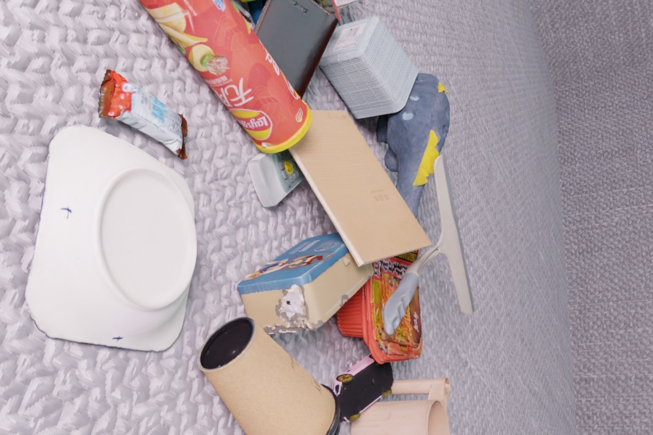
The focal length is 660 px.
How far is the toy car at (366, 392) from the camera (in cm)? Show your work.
Endpoints: (338, 405), (391, 365)
Real size: about 8.3 cm
Size in pixels = sqrt((391 - 338)^2 + (405 - 365)^2) = 66 px
Depth = focal length * real size / size in pixels = 660 * 8.3 / 66 = 83.0 cm
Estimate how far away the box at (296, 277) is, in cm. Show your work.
Endpoints: (267, 332), (371, 264)
Real size: about 13.5 cm
Size in pixels = sqrt((371 - 267)^2 + (332 - 264)^2) = 124 px
Depth = focal length * real size / size in pixels = 660 * 13.5 / 124 = 71.9 cm
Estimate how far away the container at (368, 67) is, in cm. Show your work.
Endpoints: (339, 26), (399, 111)
Real size: about 14.6 cm
Size in pixels = sqrt((399 - 339)^2 + (111 - 26)^2) = 104 px
Depth = focal length * real size / size in pixels = 660 * 14.6 / 104 = 92.7 cm
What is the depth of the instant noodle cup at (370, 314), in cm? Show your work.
Endpoints: (378, 260), (378, 363)
Real size: about 13.5 cm
Size in pixels = 363 - 260 = 103 px
Depth = focal length * real size / size in pixels = 660 * 13.5 / 103 = 86.5 cm
